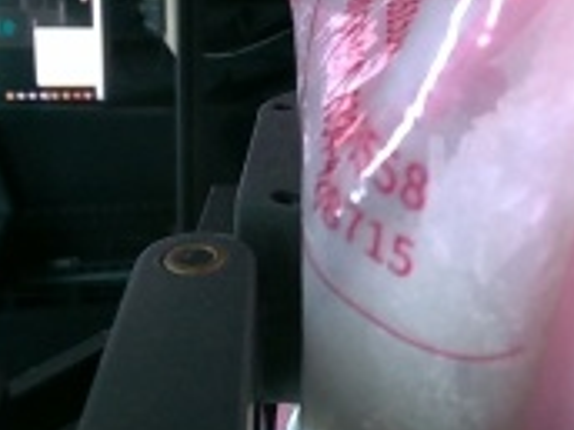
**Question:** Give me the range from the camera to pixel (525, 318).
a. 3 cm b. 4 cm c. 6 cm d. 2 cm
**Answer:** c.

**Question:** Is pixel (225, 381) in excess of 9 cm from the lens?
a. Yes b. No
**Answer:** b.

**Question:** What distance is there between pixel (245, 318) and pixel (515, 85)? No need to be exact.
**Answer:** 3 cm

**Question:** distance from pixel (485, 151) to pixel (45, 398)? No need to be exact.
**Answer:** 5 cm

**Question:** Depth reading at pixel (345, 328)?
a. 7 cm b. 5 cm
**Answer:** a.

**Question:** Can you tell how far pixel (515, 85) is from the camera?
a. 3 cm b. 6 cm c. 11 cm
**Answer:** b.

